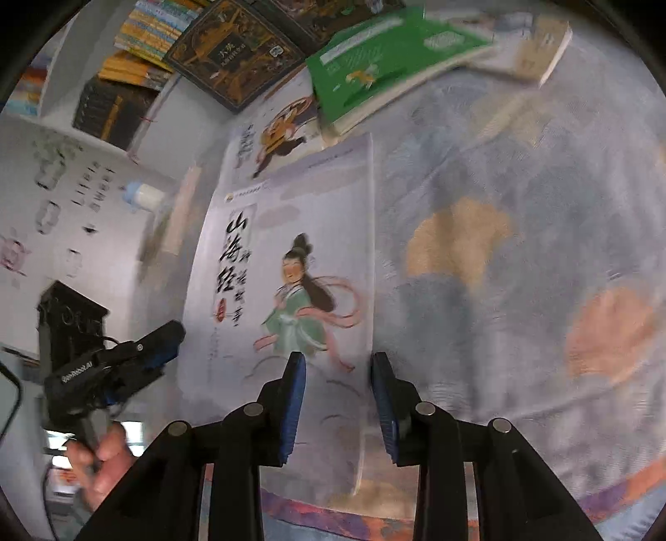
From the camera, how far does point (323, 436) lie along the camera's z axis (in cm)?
12.6

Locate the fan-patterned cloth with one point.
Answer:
[520,258]

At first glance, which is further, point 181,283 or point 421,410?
point 181,283

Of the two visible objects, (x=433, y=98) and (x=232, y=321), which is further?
(x=232, y=321)

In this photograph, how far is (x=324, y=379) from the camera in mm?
130

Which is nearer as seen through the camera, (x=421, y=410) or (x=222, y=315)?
(x=421, y=410)

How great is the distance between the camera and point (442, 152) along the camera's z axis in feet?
0.384

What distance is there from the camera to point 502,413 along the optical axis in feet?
0.263

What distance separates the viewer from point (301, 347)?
142 millimetres

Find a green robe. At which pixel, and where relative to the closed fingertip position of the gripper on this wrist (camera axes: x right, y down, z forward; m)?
[294,322], offset (-0.025, -0.019, 0.020)

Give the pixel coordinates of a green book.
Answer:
(383,54)

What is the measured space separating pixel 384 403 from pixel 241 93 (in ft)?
1.849

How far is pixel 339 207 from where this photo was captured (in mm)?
151

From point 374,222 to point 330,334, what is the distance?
6.5 cm

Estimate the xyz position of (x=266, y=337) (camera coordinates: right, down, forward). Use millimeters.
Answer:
(-44, 29, 160)

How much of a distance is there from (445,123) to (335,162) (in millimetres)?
80

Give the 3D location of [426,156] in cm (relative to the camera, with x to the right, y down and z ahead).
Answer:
(5.1, -7.6, 12.3)

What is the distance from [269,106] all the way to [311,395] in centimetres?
34.4

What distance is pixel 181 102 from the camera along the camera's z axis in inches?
15.01

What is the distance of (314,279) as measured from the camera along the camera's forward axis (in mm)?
149
